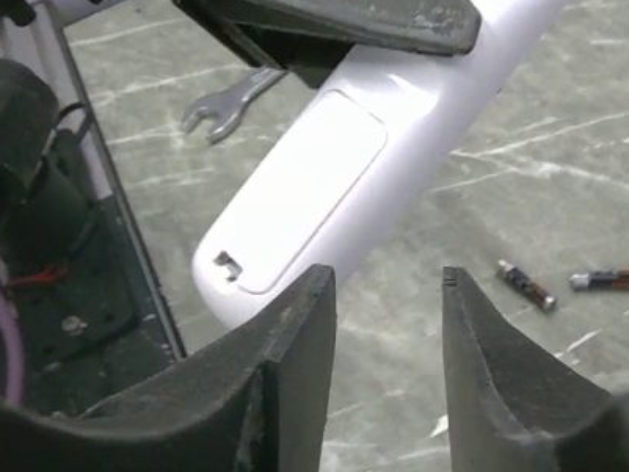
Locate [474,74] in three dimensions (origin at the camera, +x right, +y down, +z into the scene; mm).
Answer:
(45, -45, 184)

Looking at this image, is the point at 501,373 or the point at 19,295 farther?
the point at 19,295

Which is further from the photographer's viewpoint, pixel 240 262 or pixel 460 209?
pixel 460 209

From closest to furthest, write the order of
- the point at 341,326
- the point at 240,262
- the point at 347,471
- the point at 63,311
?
the point at 240,262
the point at 347,471
the point at 341,326
the point at 63,311

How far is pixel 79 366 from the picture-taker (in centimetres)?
44.7

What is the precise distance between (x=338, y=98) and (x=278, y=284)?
0.183ft

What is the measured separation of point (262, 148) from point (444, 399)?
0.775ft

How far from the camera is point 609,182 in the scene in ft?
1.403

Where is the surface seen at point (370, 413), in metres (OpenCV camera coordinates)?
(0.033, 0.099, 0.388)

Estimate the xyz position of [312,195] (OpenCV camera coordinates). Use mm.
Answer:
(0, -12, 192)

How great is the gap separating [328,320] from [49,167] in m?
0.368

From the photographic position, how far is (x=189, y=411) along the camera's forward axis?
76 millimetres

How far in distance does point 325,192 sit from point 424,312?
0.782 ft

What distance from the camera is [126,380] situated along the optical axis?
43.6cm

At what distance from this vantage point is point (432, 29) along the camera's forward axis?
0.585 feet

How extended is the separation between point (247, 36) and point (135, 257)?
0.958 feet

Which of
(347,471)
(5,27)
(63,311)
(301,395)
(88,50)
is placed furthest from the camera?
(5,27)

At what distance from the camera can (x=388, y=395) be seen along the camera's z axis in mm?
391

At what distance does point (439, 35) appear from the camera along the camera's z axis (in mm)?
177

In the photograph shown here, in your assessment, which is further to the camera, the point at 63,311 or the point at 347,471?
the point at 63,311

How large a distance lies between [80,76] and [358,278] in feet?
1.099

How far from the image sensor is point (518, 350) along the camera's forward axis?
9.3 centimetres

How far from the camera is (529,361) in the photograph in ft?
0.292
